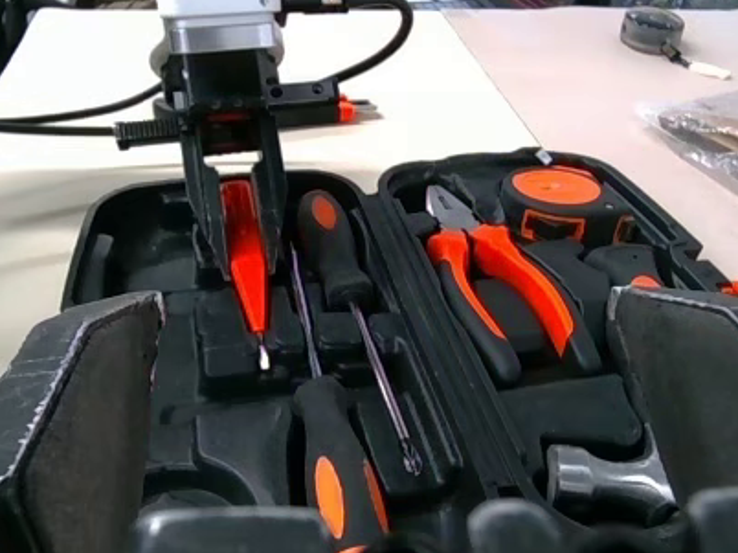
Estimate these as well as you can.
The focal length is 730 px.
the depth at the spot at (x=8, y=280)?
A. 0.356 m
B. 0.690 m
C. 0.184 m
A

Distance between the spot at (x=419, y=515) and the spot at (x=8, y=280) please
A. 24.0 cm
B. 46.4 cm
A

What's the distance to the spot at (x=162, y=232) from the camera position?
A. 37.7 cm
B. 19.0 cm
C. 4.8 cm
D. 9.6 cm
A

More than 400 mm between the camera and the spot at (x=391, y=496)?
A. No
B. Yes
A

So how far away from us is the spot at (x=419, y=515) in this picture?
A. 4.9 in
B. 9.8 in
B

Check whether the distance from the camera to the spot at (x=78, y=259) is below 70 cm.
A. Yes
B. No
A

